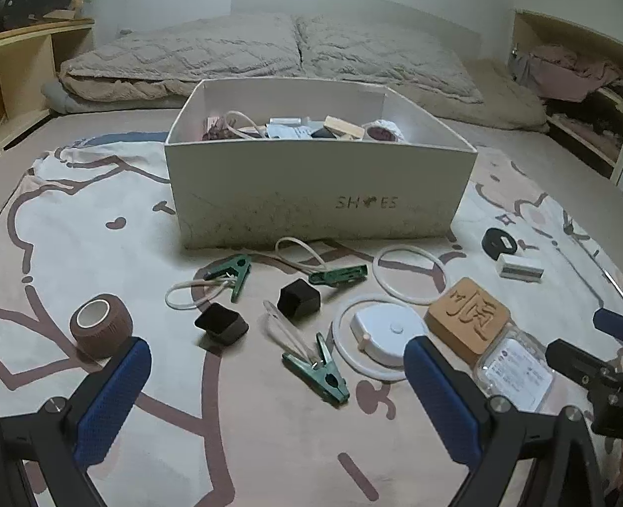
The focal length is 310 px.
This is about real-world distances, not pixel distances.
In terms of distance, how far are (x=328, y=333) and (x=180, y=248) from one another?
166 millimetres

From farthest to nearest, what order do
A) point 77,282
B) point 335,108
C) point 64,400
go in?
point 335,108, point 77,282, point 64,400

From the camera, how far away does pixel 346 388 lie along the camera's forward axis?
18.0 centimetres

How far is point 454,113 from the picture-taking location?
0.86 meters

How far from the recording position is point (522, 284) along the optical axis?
29.0 centimetres

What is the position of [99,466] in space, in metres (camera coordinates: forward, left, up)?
(0.112, 0.118, -0.126)

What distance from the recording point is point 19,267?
0.656ft

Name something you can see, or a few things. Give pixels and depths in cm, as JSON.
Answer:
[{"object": "tape roll", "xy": [101, 325], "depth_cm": 16.4}]

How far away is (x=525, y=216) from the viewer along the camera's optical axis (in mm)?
409

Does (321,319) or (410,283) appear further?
(410,283)

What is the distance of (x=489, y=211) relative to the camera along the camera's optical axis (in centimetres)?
39.9

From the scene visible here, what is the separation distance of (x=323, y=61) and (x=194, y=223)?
731mm

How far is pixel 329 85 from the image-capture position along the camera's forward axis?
43.5 centimetres

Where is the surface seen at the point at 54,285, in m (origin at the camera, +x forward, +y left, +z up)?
(0.205, 0.234, -0.030)

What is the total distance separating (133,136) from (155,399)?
48.1cm

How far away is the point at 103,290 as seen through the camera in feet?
0.71

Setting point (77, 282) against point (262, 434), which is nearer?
point (262, 434)

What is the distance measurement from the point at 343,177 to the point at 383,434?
205 mm
